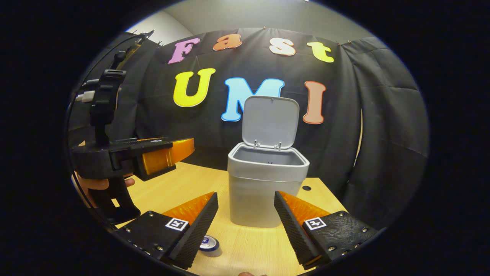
narrower than 10 centimeters, the lid at (271, 112)? no
Identify the one closer to the camera: the lid at (271, 112) or the little square black-and-white marker tag at (315, 223). the little square black-and-white marker tag
